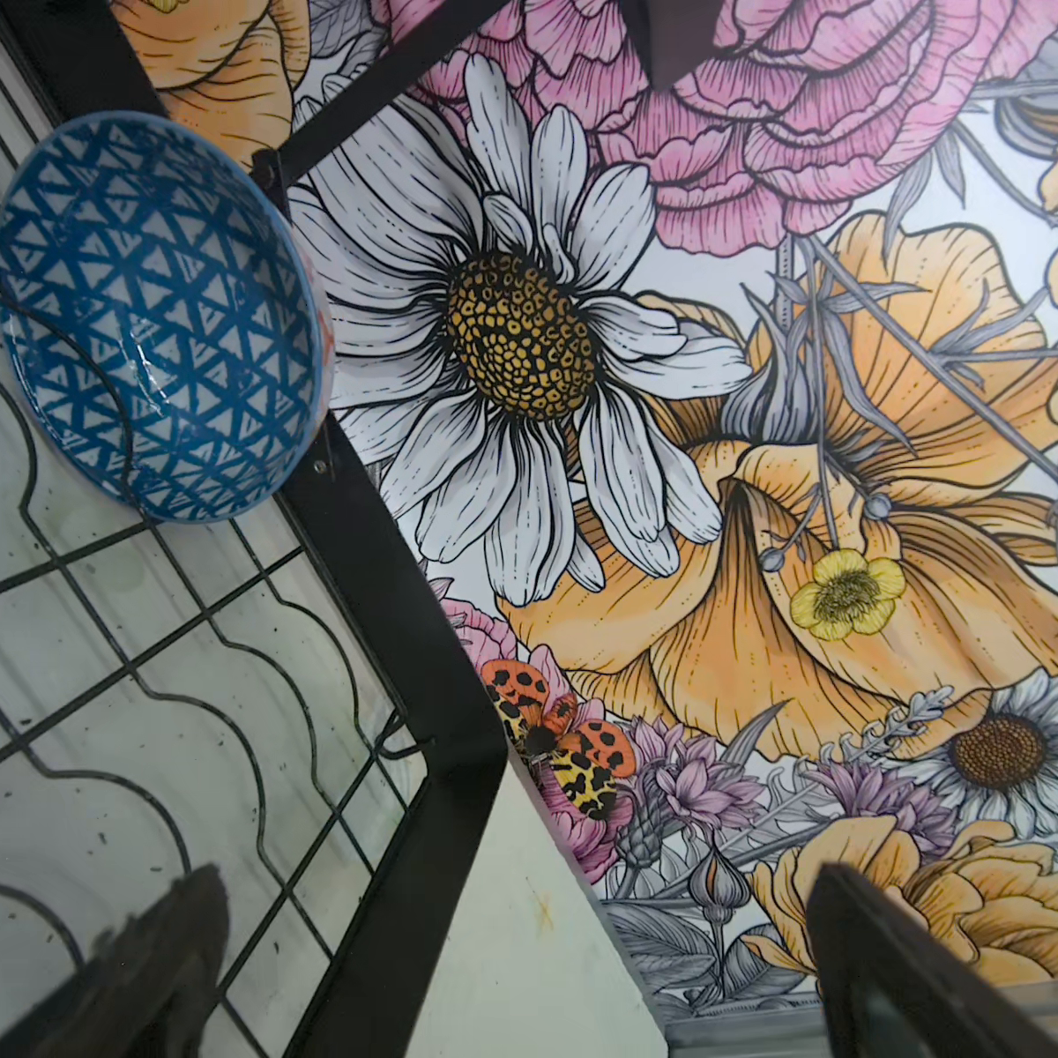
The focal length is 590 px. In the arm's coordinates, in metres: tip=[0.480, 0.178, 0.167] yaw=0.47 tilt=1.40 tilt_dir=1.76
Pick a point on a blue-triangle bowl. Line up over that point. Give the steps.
Blue-triangle bowl: pixel (164, 311)
Spot straight below the gripper: (41, 1008)
Gap right in the picture ≈ -0.074 m, after correcting for the viewing angle (in raw pixels, the point is right of the landing spot)
Gap up in the picture ≈ 0.199 m
Picture right, in the arm's axes = (cos(yaw), sin(yaw)) = (cos(0.47), sin(0.47)) = (0.892, 0.453)
Picture up, in the arm's axes = (-sin(yaw), cos(yaw)) = (-0.453, 0.892)
Move = gap right * picture right + gap up * picture up = -0.074 * (0.892, 0.453) + 0.199 * (-0.453, 0.892) = (-0.156, 0.144) m
Target = tip + move = (0.480, 0.178) + (-0.156, 0.144) = (0.324, 0.322) m
Distance to move = sqrt((-0.156)^2 + 0.144^2) = 0.212 m
Lined up before the move (within 0.02 m)? 0.212 >= 0.02, so no
